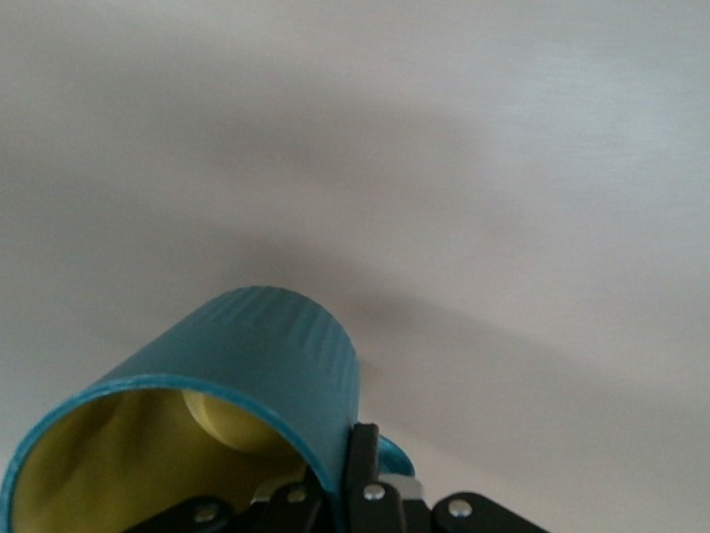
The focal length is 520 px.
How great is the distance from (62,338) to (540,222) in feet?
0.895

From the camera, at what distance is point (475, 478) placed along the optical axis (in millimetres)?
295

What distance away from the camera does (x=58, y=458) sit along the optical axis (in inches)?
5.82

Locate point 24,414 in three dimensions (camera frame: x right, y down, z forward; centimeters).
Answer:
(-20.1, 9.0, 32.5)

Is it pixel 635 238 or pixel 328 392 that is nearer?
pixel 328 392

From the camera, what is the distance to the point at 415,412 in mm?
288

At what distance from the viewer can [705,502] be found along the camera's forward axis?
0.279m

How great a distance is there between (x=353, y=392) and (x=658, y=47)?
199mm

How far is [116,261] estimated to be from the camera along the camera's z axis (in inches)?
11.34

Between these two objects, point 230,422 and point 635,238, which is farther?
point 635,238

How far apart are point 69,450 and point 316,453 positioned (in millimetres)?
79

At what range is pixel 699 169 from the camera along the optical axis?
23.2 centimetres

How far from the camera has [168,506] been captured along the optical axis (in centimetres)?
17.9

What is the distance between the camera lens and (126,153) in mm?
270

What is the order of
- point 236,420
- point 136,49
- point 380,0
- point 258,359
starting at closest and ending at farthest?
point 258,359, point 236,420, point 380,0, point 136,49

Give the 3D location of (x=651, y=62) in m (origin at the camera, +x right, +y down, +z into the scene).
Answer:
(0.132, -0.091, 0.223)

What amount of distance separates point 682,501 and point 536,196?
7.66 inches

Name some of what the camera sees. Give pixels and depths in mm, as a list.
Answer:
- cup (251,375): 130 mm
